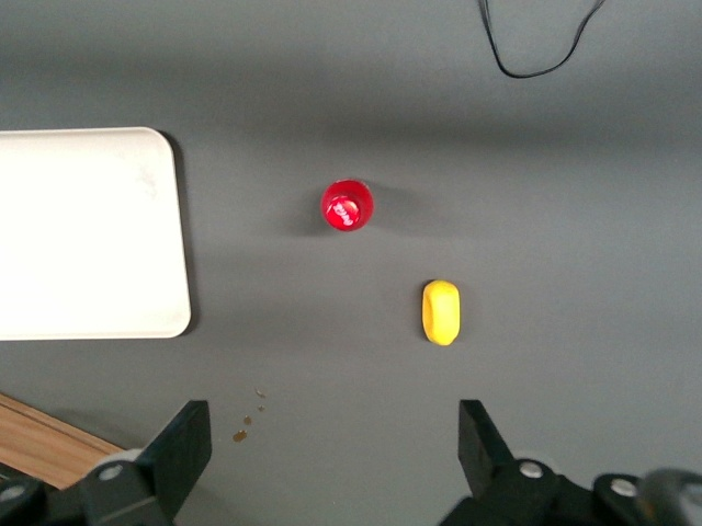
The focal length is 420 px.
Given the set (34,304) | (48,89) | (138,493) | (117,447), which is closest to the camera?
(138,493)

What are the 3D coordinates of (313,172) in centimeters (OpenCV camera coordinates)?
(-5.2, -11.0, 51.3)

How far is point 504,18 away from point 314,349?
45.9 centimetres

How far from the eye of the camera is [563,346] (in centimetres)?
55.4

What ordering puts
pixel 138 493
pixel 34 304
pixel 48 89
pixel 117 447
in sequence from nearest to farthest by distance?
pixel 138 493 < pixel 48 89 < pixel 34 304 < pixel 117 447

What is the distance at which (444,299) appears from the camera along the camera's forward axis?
0.502 metres

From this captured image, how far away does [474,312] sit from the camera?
54.6 cm

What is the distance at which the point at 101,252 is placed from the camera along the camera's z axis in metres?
0.537

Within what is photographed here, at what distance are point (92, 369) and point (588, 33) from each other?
0.753m

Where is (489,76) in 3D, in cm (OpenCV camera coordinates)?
(15.5, -21.8, 48.7)

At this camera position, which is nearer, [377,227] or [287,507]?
[377,227]

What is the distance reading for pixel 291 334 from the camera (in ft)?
1.827

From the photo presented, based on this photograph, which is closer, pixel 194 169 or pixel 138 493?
pixel 138 493

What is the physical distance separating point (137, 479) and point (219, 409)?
530 millimetres

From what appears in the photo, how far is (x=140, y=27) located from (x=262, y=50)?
14.2 cm

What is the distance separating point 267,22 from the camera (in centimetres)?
47.9

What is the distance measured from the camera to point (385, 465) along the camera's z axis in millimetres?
596

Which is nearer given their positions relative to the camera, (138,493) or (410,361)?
(138,493)

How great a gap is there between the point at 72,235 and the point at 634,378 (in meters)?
0.759

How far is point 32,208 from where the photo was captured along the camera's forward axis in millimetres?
527

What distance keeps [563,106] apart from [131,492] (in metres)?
0.550

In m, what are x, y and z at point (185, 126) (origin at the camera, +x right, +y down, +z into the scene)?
(-0.204, -0.164, 0.504)

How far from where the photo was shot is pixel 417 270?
1.757ft
